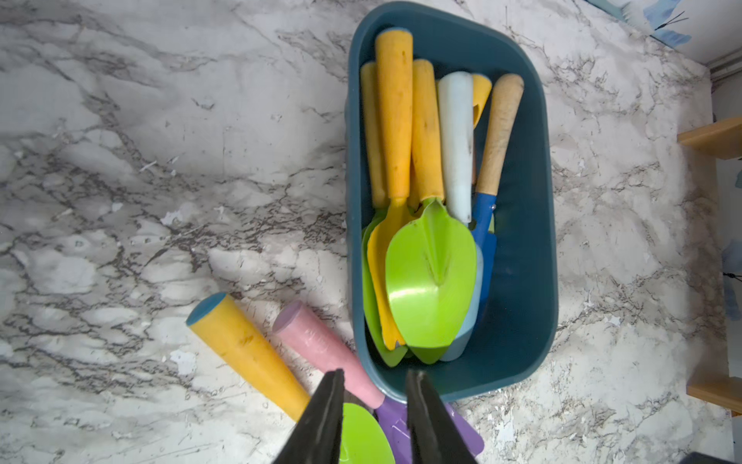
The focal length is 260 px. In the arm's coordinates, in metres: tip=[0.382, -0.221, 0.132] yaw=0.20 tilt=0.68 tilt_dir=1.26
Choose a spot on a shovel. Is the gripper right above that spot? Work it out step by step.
Shovel: pixel (431, 255)
Going straight down, the gripper lands at: (325, 329)
Gap right in the image ≈ 0.065 m
Gap up in the image ≈ 0.047 m
Image right, in the arm's axes = (cos(yaw), sin(yaw)) = (cos(0.20), sin(0.20)) = (0.980, 0.199)
Image up, in the arm's axes = (-sin(yaw), cos(yaw)) = (-0.199, 0.980)
Move = gap right * image right + gap up * image up = 0.065 * (0.980, 0.199) + 0.047 * (-0.199, 0.980) = (0.054, 0.059) m
New position = tip + move = (0.382, -0.221) + (0.054, 0.059) = (0.436, -0.162) m
Length of the move = sqrt(0.054^2 + 0.059^2) = 0.080 m
Lined up (within 0.02 m)? 0.080 >= 0.02, so no
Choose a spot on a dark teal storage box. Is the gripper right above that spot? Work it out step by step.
Dark teal storage box: pixel (508, 347)
Going straight down, the gripper lands at: (325, 329)
Gap right in the image ≈ 0.146 m
Gap up in the image ≈ -0.020 m
Image right, in the arm's axes = (cos(yaw), sin(yaw)) = (cos(0.20), sin(0.20)) = (0.980, 0.199)
Image up, in the arm's axes = (-sin(yaw), cos(yaw)) = (-0.199, 0.980)
Move = gap right * image right + gap up * image up = 0.146 * (0.980, 0.199) + (-0.020) * (-0.199, 0.980) = (0.147, 0.009) m
New position = tip + move = (0.382, -0.221) + (0.147, 0.009) = (0.529, -0.212) m
Length of the move = sqrt(0.147^2 + 0.009^2) = 0.147 m
Lined up (within 0.02 m)? 0.147 >= 0.02, so no
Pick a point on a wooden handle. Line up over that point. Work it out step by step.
Wooden handle: pixel (508, 86)
Going straight down, the gripper lands at: (325, 329)
Gap right in the image ≈ 0.132 m
Gap up in the image ≈ 0.174 m
Image right, in the arm's axes = (cos(yaw), sin(yaw)) = (cos(0.20), sin(0.20)) = (0.980, 0.199)
Image up, in the arm's axes = (-sin(yaw), cos(yaw)) = (-0.199, 0.980)
Move = gap right * image right + gap up * image up = 0.132 * (0.980, 0.199) + 0.174 * (-0.199, 0.980) = (0.095, 0.197) m
New position = tip + move = (0.382, -0.221) + (0.095, 0.197) = (0.477, -0.024) m
Length of the move = sqrt(0.095^2 + 0.197^2) = 0.219 m
Lined up already (within 0.02 m)? 0.219 >= 0.02, so no
